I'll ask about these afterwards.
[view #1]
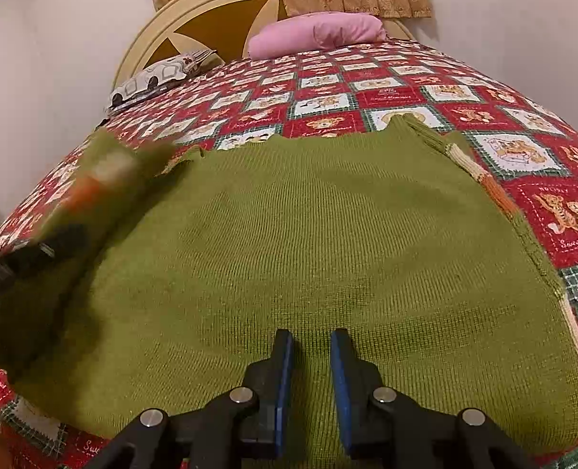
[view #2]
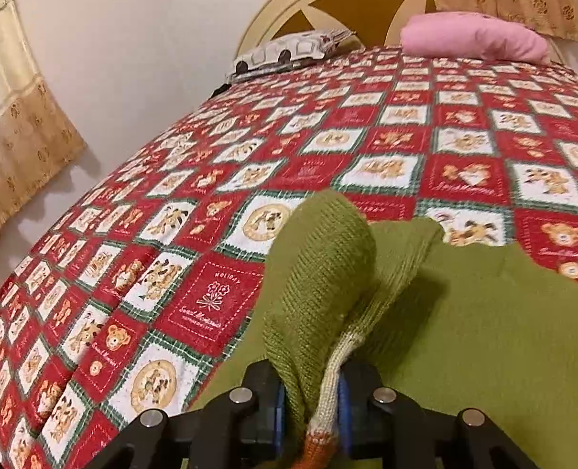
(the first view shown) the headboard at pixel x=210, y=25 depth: 51.4 in
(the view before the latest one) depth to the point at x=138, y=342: 5.2 in
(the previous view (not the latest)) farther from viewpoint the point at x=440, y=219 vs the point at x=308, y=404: the point at x=440, y=219
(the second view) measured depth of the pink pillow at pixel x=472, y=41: 26.0 in
